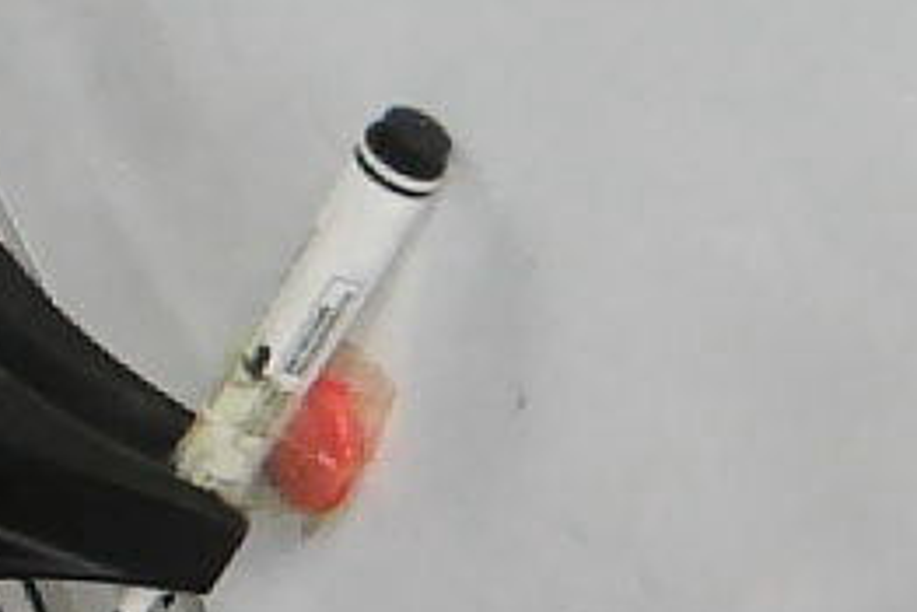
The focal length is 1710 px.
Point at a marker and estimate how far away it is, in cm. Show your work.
Position in the image: (393, 173)
Edges: (208, 488), (428, 118)
Apparent span = √((428 − 208)² + (488 − 118)²) = 430 px
True span ≈ 8.1 cm
Distance from the camera = focal length × true span ÷ apparent span = 1710 × 8.1 ÷ 430 = 32.2 cm
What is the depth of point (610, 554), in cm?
26.8
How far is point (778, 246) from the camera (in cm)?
22.7
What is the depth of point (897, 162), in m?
0.208
